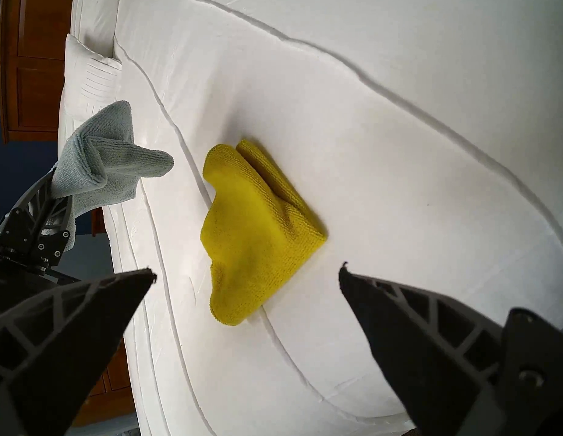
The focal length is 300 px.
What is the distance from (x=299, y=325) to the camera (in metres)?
0.248

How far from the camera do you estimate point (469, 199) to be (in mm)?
157

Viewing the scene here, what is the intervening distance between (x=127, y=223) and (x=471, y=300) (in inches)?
35.58

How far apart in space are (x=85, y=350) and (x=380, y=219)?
0.171m

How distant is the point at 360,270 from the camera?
8.08 inches

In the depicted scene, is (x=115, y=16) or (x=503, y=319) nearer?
(x=503, y=319)

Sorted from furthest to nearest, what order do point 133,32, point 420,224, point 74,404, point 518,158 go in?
1. point 133,32
2. point 420,224
3. point 518,158
4. point 74,404

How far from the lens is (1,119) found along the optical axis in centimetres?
147.6

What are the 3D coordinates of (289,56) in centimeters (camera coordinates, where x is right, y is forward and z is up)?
(0.9, 25.0, 14.2)

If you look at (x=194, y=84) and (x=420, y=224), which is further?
(x=194, y=84)

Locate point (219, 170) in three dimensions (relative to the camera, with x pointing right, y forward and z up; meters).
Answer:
(-0.057, 0.269, 0.044)

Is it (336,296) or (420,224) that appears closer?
(420,224)

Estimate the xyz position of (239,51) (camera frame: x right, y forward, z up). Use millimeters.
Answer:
(-45, 317, 190)

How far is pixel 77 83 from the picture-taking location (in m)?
1.002

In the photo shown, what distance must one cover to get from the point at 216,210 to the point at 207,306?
0.498 ft

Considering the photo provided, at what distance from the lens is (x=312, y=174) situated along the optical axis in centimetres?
23.4

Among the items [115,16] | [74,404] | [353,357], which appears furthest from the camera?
[115,16]

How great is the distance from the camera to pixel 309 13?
230 millimetres

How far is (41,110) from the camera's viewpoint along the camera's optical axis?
164.3cm

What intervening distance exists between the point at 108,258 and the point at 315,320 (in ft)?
9.124

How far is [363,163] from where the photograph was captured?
0.199 m

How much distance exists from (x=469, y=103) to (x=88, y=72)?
126.7cm

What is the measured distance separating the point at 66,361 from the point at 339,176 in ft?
0.623
